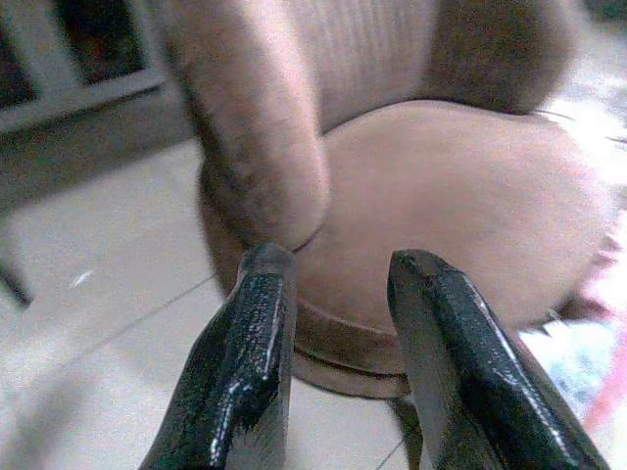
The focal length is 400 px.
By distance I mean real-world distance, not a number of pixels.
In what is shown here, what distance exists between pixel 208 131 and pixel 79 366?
644 mm

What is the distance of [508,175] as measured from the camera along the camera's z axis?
67.6cm

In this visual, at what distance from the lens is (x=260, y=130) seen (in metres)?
0.443

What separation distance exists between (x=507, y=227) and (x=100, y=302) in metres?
0.863

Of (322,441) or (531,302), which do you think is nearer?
(531,302)

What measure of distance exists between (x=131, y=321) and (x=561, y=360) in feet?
2.690

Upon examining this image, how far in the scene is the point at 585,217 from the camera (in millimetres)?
649

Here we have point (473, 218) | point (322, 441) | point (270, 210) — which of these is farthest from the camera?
point (322, 441)

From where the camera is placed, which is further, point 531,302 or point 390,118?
point 390,118

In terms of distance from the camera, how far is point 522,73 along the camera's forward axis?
2.765ft

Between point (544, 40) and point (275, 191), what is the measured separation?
70.7cm

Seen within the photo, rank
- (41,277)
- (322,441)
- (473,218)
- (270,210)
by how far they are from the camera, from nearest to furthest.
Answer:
(270,210), (473,218), (322,441), (41,277)

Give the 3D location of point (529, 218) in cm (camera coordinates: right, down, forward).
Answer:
(33.5, -2.1, 61.2)

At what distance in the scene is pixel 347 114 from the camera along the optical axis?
0.813 metres

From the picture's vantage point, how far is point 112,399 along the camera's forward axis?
792 mm

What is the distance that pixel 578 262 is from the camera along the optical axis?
1.971 feet

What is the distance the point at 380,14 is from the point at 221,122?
0.484 meters

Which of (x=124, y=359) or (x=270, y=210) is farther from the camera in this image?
(x=124, y=359)

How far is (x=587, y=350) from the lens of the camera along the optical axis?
0.520 m

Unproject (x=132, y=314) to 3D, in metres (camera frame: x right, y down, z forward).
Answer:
(-0.406, 0.187, 0.903)

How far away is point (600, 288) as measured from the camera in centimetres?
60.4

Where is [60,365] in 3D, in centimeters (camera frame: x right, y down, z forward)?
(-52.2, 27.7, 82.8)

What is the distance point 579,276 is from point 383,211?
0.307 m
